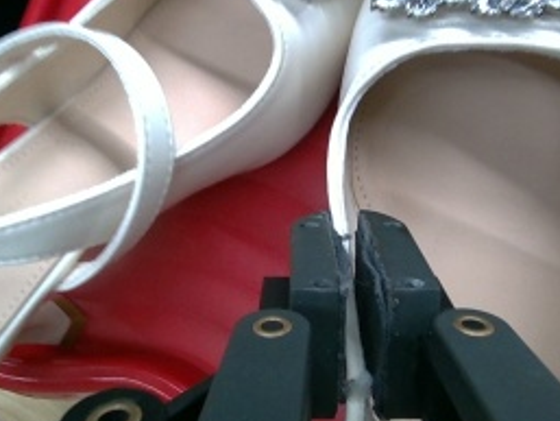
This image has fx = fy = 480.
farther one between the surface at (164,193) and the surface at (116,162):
The surface at (116,162).
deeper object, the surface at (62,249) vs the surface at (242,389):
The surface at (62,249).
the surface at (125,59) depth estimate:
11.0 cm.
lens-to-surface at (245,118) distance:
12.3 cm.
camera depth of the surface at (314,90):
12.8 cm.
